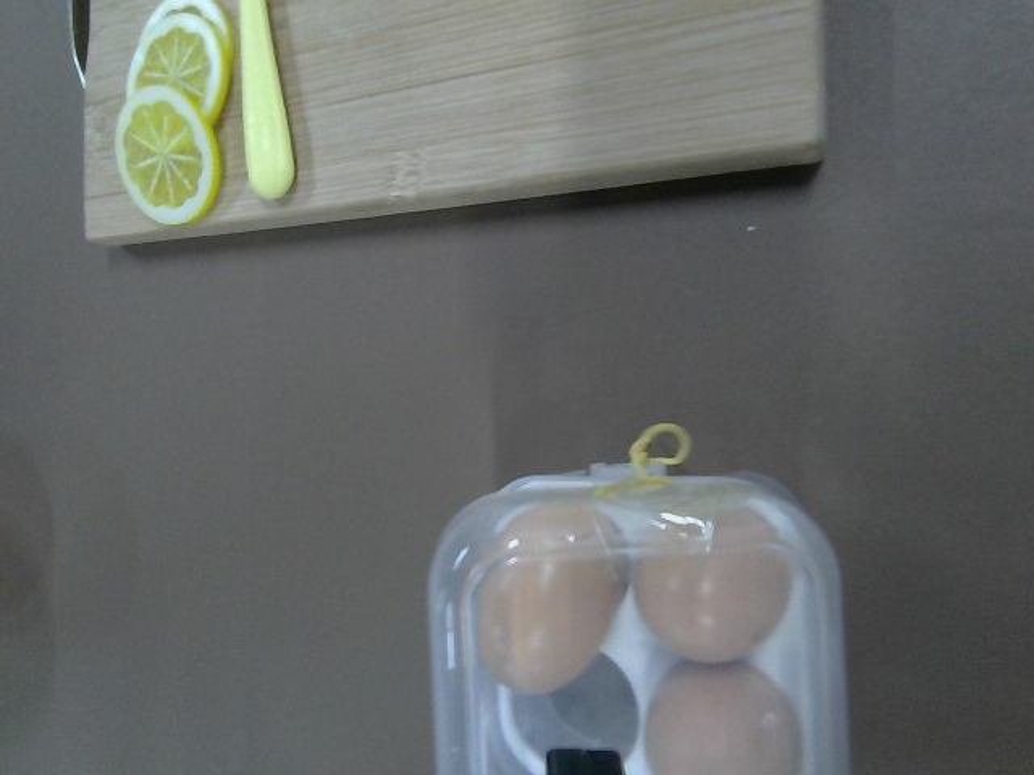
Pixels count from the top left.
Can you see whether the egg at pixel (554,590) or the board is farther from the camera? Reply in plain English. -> Looks like the board.
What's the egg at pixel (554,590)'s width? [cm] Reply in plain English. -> Somewhere near 3.7 cm.
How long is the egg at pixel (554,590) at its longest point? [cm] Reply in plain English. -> 5.5 cm end to end.
